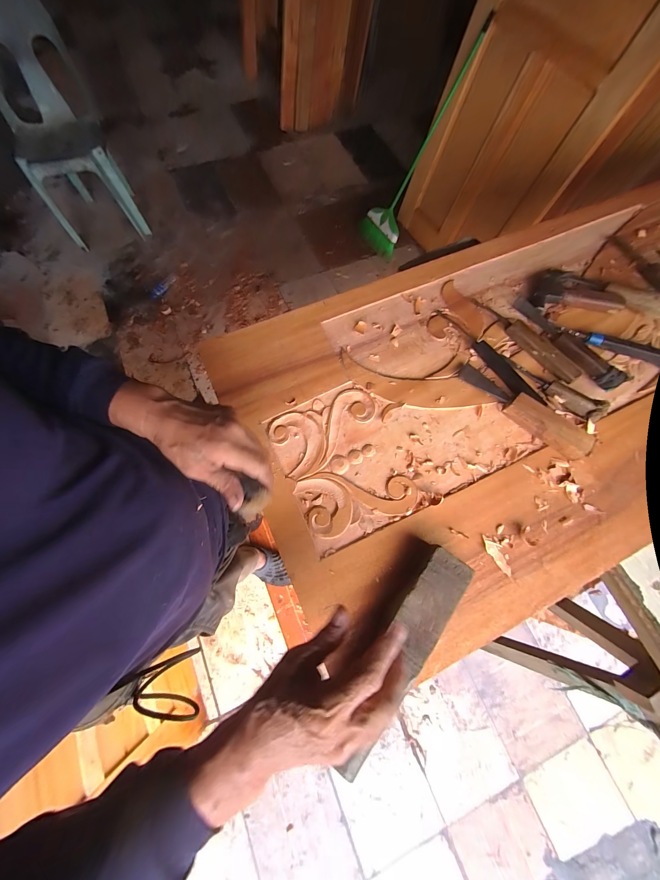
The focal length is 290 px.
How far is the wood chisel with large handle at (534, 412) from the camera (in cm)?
46.9
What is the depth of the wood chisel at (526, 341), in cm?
51.6
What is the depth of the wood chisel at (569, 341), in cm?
51.5
